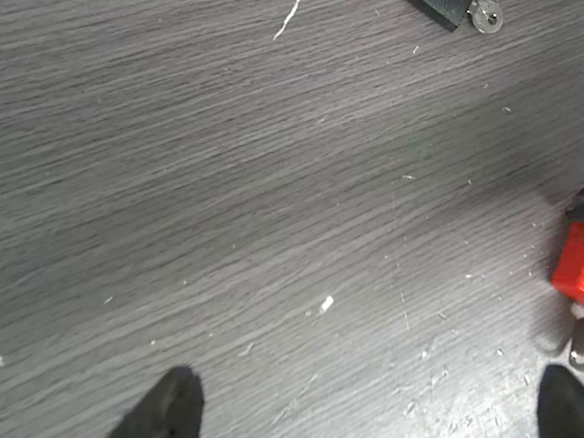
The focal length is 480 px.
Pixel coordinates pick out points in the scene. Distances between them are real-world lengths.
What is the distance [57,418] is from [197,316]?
0.054 m

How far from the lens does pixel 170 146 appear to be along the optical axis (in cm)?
20.2

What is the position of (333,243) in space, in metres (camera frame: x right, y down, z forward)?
(0.019, 0.008, 0.209)

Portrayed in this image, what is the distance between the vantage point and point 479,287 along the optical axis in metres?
0.217

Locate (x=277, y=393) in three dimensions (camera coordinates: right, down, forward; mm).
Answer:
(-3, 61, 206)

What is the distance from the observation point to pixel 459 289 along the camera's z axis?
0.707 ft

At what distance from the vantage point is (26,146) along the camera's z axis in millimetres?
196

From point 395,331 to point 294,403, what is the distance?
1.88 inches

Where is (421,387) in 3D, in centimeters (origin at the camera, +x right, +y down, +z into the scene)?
(5.7, 6.4, 21.3)

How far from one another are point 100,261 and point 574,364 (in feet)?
0.682

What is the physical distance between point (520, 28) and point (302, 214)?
142 mm

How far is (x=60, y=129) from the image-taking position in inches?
7.77

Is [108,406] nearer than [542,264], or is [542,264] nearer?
[108,406]

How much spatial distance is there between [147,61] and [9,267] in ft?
0.280

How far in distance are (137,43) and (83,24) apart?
22mm

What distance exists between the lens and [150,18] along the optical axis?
20.1cm

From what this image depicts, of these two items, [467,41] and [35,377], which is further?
[467,41]

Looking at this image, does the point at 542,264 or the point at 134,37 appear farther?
the point at 542,264

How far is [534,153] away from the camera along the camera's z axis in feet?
0.725

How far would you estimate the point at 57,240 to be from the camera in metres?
0.197

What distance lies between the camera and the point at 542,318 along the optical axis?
220 millimetres
